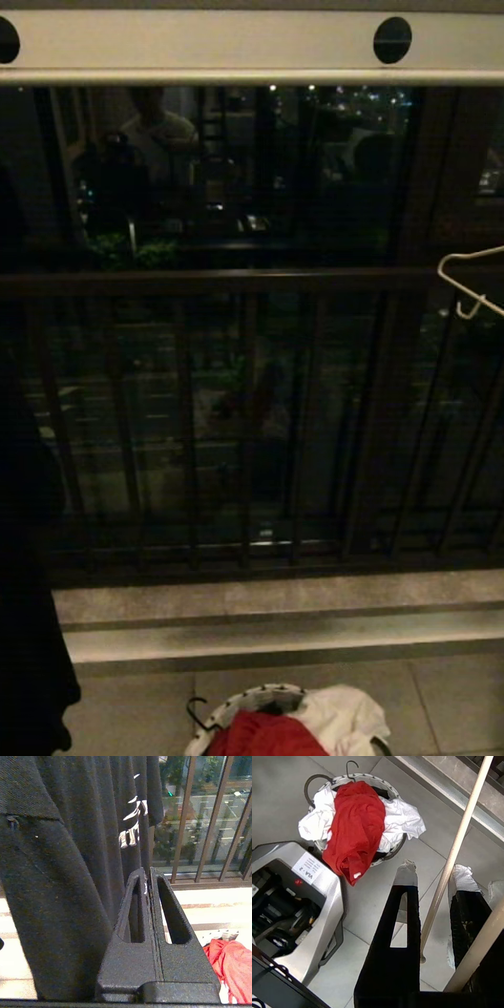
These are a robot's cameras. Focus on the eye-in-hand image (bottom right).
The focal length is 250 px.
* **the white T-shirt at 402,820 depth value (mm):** 1001
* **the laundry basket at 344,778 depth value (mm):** 1034
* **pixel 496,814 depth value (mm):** 1091
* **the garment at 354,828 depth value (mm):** 981
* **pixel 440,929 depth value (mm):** 1405
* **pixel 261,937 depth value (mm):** 1156
